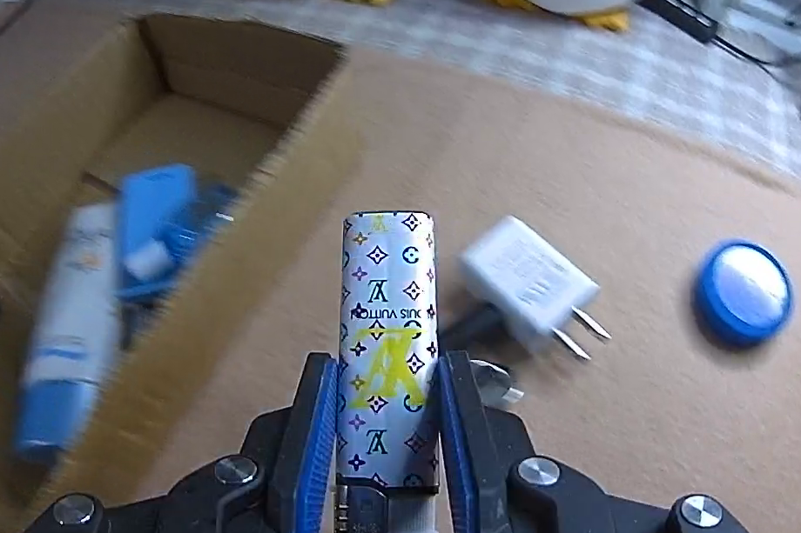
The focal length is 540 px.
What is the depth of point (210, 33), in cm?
26.9
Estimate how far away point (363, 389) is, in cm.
11.2
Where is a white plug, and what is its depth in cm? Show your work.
Position in the image: (511, 268)
Edge pixels: (506, 326), (570, 261)
Size in the image = sqrt((570 - 506)^2 + (326 - 261)^2) = 91 px
Physical size: about 3.6 cm
Depth = focal length * physical size / size in the image = 540 * 3.6 / 91 = 21.4 cm
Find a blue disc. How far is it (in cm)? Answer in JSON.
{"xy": [743, 291], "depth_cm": 19.7}
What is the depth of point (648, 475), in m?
0.17
